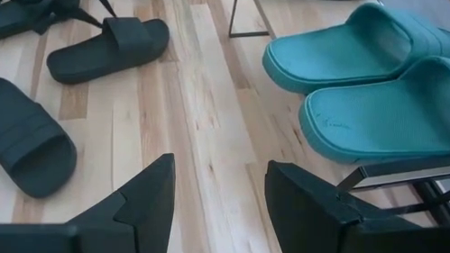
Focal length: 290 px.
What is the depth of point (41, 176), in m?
0.40
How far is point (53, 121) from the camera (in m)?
0.43
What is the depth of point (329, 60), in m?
0.34
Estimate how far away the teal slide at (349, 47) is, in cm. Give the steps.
Actual size ≈ 20.6 cm
Edges: (264, 67), (438, 28)
Size in pixels = √((438 − 264)² + (67 − 28)²) = 178 px
Depth = focal length × actual size ÷ size in pixels = 290 × 20.6 ÷ 178 = 33.6 cm
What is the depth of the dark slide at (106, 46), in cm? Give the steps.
Actual size ≈ 23.5 cm
Edges: (47, 64), (167, 28)
Size in pixels = √((167 − 47)² + (64 − 28)²) = 125 px
Depth = focal length × actual size ÷ size in pixels = 290 × 23.5 ÷ 125 = 54.5 cm
